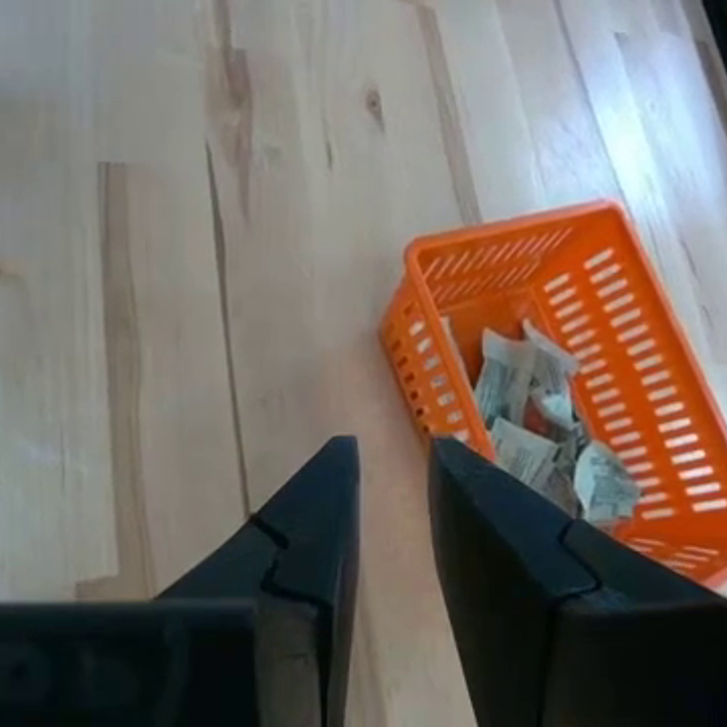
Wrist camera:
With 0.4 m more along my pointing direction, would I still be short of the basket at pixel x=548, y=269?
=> No.
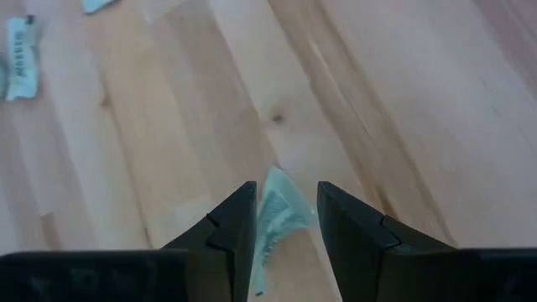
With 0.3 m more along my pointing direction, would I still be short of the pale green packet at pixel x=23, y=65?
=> No.
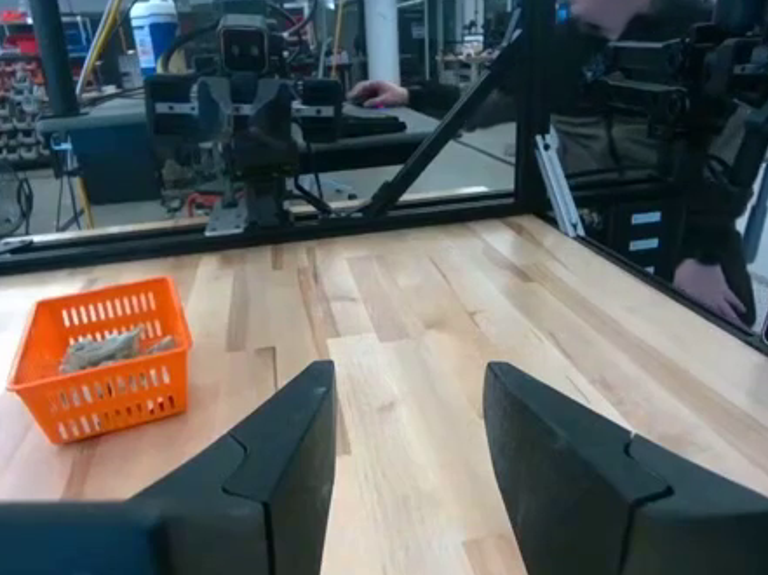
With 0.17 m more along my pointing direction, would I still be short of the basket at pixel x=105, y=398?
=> Yes.
